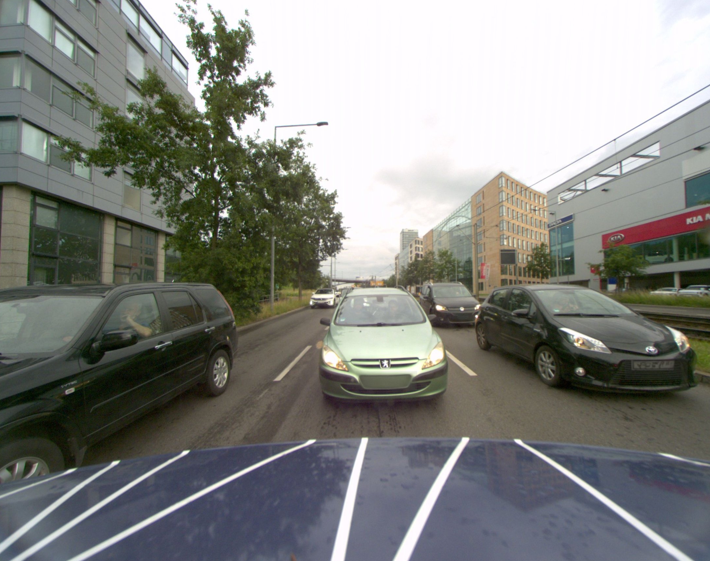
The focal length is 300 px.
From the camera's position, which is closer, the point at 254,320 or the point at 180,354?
the point at 180,354

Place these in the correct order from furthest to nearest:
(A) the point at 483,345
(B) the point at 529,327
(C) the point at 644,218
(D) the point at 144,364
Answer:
(C) the point at 644,218 > (A) the point at 483,345 > (B) the point at 529,327 > (D) the point at 144,364

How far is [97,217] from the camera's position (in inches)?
810

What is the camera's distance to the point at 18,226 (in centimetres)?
1611

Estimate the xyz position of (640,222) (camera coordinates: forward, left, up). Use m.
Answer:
(35.77, -35.56, 7.16)

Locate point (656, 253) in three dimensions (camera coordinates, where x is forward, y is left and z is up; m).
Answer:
(44.82, -47.28, 4.24)

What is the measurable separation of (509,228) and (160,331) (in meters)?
77.4

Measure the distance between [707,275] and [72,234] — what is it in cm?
6760

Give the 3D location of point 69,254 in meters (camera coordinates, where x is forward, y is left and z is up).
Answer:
(18.79, 17.19, 1.56)

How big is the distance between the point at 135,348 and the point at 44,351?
124 cm

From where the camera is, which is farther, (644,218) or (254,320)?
(644,218)

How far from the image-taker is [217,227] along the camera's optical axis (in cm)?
1283

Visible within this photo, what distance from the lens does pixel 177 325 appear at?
12.4 feet

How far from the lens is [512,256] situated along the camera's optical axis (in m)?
44.9

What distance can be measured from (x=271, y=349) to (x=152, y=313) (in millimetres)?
5131

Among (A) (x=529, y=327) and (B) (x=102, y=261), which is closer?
(A) (x=529, y=327)

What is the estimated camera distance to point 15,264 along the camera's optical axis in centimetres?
1595

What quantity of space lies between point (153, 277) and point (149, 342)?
26163 mm

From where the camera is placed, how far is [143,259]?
24398 millimetres

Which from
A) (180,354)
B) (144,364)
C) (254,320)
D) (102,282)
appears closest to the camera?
(144,364)

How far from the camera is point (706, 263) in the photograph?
28.6 metres

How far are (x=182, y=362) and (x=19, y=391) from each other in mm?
1493

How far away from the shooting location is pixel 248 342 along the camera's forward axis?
9.52m
